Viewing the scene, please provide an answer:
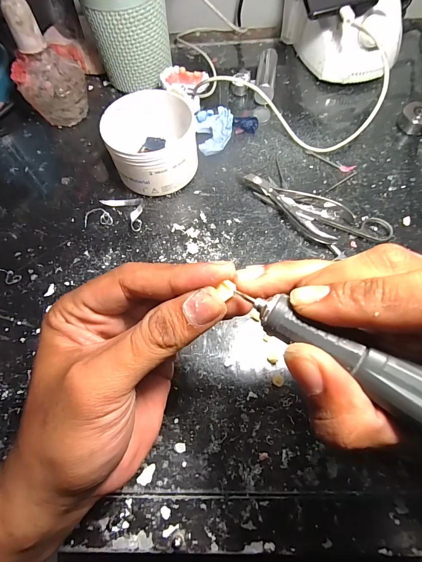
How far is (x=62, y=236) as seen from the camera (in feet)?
1.027

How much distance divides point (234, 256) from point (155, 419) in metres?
0.173

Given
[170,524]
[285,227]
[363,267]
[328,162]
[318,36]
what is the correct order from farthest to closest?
1. [318,36]
2. [328,162]
3. [285,227]
4. [170,524]
5. [363,267]

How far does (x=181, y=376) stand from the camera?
0.813ft

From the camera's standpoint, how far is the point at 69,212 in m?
0.326

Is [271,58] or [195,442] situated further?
[271,58]

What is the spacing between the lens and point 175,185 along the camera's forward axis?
0.319 meters

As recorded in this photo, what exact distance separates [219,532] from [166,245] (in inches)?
9.31

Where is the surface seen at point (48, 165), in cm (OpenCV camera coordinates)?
(-19.5, -13.9, 35.8)

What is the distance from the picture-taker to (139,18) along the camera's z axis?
32.5cm

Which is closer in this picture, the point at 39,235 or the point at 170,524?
the point at 170,524

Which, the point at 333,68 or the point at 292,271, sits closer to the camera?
the point at 292,271

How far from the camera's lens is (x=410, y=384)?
9.2cm

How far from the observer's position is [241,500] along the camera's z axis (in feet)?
0.698

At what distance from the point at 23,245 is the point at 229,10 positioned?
0.460m

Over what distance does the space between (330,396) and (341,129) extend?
36.6 cm

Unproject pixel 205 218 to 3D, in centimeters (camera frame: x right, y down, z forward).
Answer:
(-0.6, -6.6, 31.5)

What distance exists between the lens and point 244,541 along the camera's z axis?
0.203 m

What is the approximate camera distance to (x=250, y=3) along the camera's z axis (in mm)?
440

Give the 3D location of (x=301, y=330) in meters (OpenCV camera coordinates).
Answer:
(0.032, 0.018, 0.105)

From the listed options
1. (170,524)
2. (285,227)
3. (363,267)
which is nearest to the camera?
(363,267)

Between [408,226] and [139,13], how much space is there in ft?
1.188

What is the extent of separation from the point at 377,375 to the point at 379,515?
183mm
